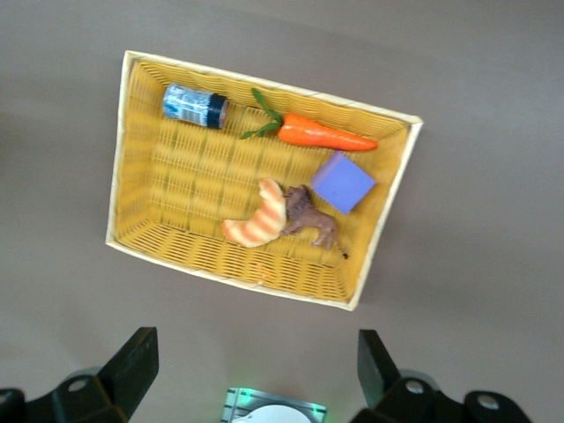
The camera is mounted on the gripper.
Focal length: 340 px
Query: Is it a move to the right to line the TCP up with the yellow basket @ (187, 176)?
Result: no
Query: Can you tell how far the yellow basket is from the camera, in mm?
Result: The range from the camera to the yellow basket is 534 millimeters.
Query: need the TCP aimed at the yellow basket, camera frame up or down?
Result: Seen from the hand camera, aiming at the yellow basket calls for a shift up.
